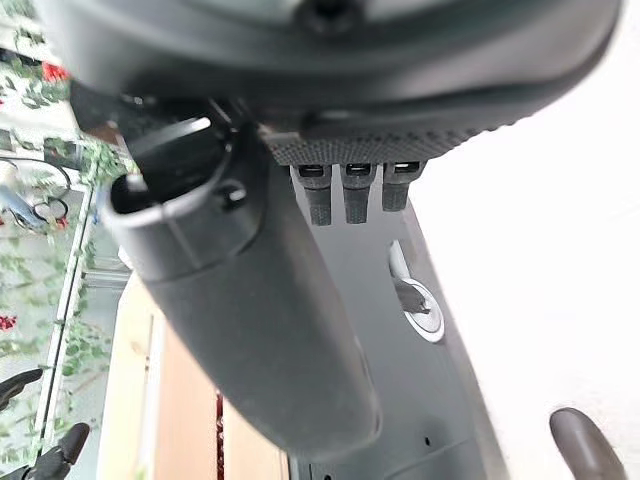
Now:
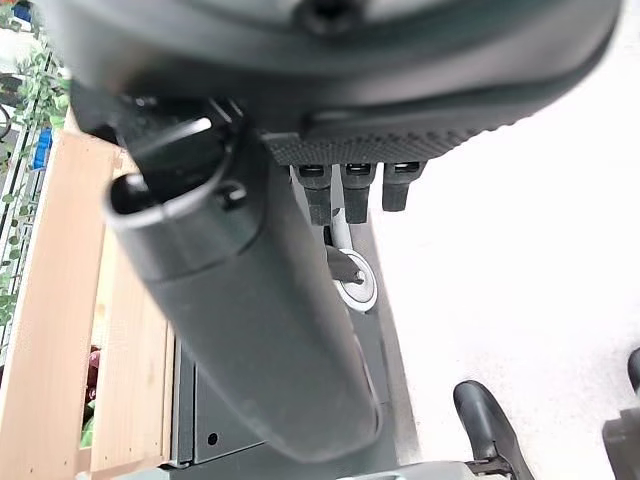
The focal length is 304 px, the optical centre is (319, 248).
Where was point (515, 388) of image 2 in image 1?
[616, 414]
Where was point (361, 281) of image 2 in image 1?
[428, 311]
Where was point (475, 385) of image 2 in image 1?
[573, 413]
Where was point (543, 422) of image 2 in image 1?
out of view
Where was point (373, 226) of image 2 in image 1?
[431, 255]
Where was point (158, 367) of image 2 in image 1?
hidden
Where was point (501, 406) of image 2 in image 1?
[603, 434]
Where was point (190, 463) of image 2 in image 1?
out of view
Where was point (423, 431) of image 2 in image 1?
[516, 468]
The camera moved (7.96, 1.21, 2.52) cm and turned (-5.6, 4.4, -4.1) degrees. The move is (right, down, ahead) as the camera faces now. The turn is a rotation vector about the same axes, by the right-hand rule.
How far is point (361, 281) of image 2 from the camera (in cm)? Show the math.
Match in image 1: (428, 311)
Lens distortion: small
Without the rotation = (428, 311) rotated by (5.6, -4.4, 4.1) degrees = (397, 286)
Shift in x = 397 - 361 = 36 px
Pixels from centre = 397 - 319 = 78 px
Depth = (focal length * move right - pixels from centre * move ahead) / shift = (304 * 7.96 - 78 * 2.52) / 36 = (2419.84 - 196.56) / 36 = 2223.28 / 36 = 61.8 cm
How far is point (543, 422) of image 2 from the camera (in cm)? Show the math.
Match in image 1: out of view, so can't triangulate
Depth ≈ 43.9 cm
